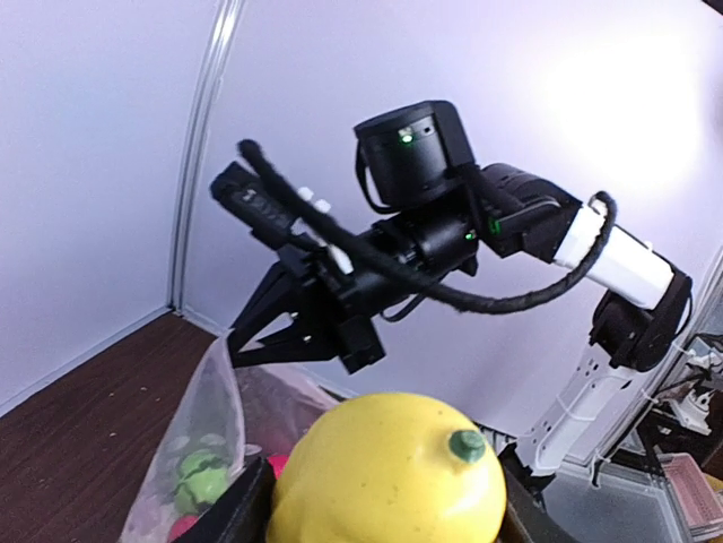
**Question:** Give me the range from the camera to the lemon at x=391, y=471.
**Answer:** 6.2 centimeters

**Question:** What is the true 3D distance from the lemon at x=391, y=471 to point x=702, y=301?
**Answer:** 78.0 centimeters

**Question:** How far does point x=118, y=260 lie from the point of view of this shot?
**Answer:** 60.0 centimeters

**Question:** Which one is deeper in the image, point x=460, y=396 or point x=165, y=425?
**Answer:** point x=460, y=396

**Question:** What is the Euclidean distance between point x=150, y=16 and point x=460, y=396?
**Answer:** 89.9 centimeters

